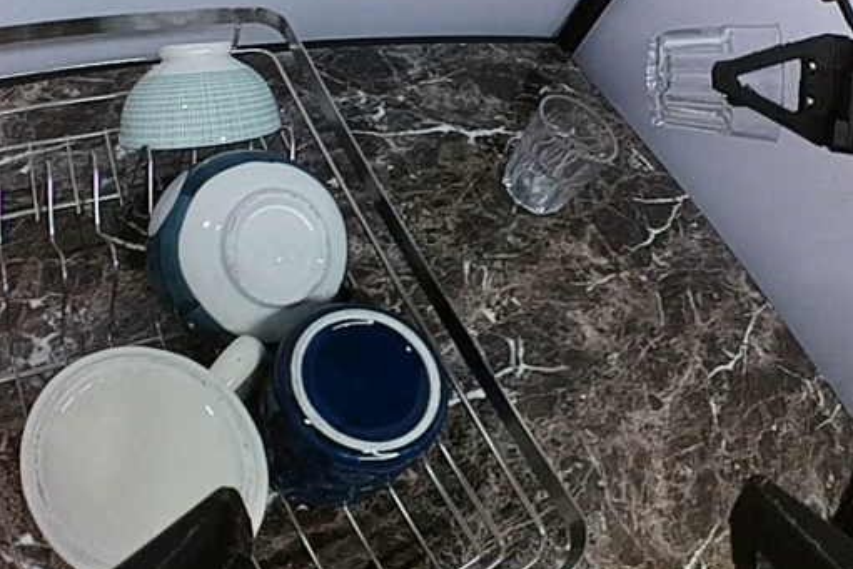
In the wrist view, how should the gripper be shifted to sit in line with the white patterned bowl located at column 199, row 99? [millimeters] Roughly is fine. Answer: Left: 165 mm / up: 29 mm
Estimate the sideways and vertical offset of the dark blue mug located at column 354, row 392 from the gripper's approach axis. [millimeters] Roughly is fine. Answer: Left: 58 mm / down: 81 mm
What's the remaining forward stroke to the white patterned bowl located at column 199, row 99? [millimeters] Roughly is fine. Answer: 236 mm
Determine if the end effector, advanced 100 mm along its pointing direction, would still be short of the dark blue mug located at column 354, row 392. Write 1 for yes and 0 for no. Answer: 1
